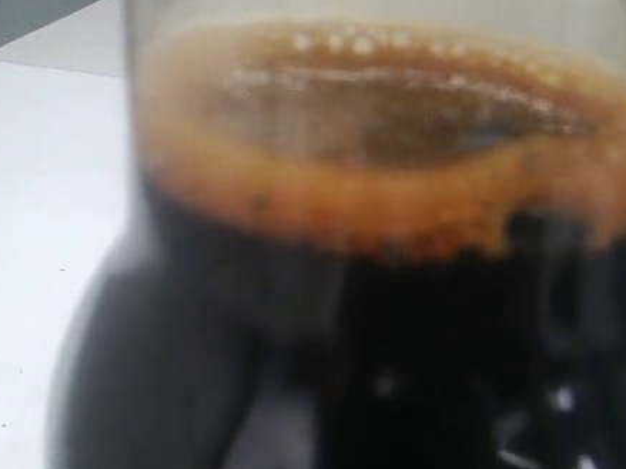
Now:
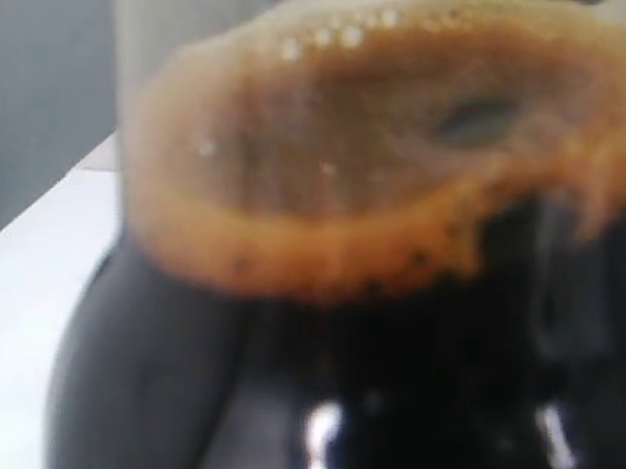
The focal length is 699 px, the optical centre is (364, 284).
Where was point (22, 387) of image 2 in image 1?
out of view
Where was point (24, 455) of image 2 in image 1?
out of view
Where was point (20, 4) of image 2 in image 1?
out of view
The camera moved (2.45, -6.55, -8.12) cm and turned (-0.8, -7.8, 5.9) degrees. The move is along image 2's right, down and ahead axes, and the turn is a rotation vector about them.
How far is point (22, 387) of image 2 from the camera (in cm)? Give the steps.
In image 1: out of view, so can't triangulate
Depth ≈ 45.3 cm
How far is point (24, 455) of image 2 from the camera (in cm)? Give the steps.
In image 1: out of view, so can't triangulate
Depth ≈ 40.4 cm
